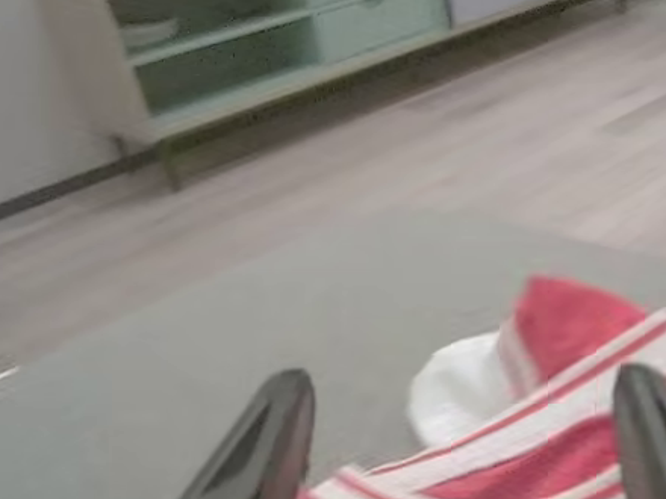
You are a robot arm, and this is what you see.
Measured from the camera, the surface at (317, 61) is 85.7 in away.
Comparing how far the surface at (479, 83) and the surface at (121, 475) are from the camera, the farther is the surface at (479, 83).
Seen from the camera, the surface at (200, 306) lies at a depth of 19.8 in.
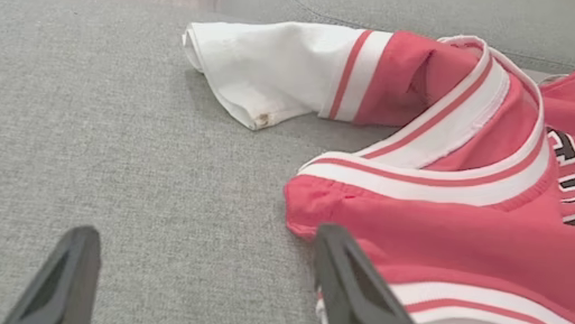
Measured from the camera, the surface at (305, 321) is 7.2 in away.
Comparing how far the surface at (42, 292) and the surface at (158, 48) are from the camera, the farther is the surface at (158, 48).
Seen from the camera, the surface at (414, 80) lies at a depth of 10.3 in.
